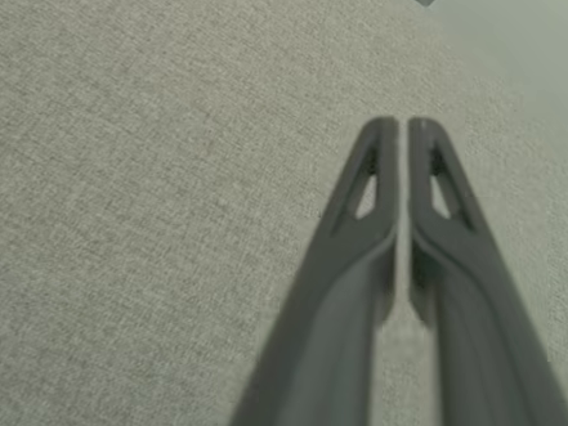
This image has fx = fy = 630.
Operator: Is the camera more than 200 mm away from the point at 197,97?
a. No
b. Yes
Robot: b.
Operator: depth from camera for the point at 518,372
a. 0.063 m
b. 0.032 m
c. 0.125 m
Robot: a.
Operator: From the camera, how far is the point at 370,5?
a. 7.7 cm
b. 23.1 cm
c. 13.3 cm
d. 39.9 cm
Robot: d.
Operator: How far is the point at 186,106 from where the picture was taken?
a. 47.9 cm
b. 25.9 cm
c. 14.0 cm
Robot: b.
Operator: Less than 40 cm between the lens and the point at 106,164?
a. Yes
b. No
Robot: a.
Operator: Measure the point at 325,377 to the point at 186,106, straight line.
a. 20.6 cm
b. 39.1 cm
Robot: a.
